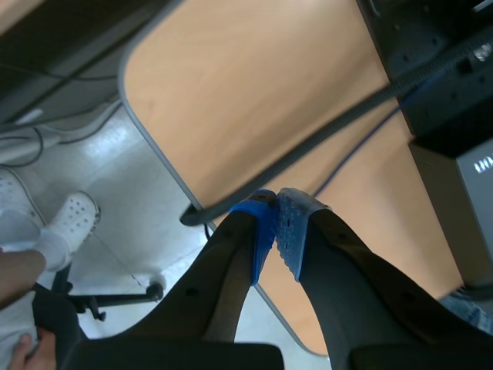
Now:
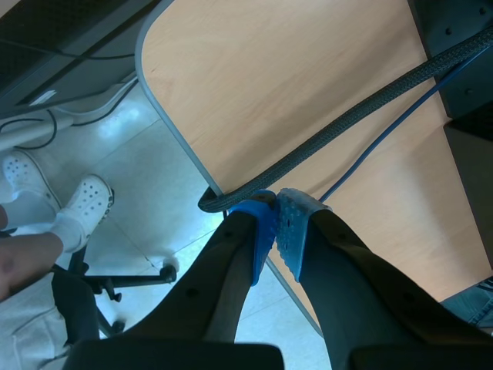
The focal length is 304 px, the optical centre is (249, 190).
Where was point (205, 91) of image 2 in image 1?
[184, 111]
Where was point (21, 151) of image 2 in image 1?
[6, 169]
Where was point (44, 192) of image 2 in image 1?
[28, 210]
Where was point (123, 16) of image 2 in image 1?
[110, 40]
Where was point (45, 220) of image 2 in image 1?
[29, 238]
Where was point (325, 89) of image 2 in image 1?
[297, 109]
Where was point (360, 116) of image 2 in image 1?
[329, 134]
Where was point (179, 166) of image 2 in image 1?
[166, 183]
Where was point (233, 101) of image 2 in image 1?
[211, 120]
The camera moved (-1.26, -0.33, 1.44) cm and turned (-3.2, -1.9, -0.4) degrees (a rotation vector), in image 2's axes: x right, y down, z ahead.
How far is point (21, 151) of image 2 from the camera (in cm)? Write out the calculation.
In image 1: (6, 169)
Lens distortion: small
Corrected for the turn = (6, 169) rotated by (3.2, 1.9, 0.4) degrees = (21, 151)
Disparity in x = 21 - 21 = 0 px, too small to triangulate
Depth ≈ 101.2 cm
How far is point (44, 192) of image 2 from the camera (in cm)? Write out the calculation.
In image 1: (28, 210)
Lens distortion: small
Corrected for the turn = (28, 210) rotated by (3.2, 1.9, 0.4) degrees = (43, 191)
Disparity in x = 43 - 44 = -1 px, too small to triangulate
Depth ≈ 105.8 cm
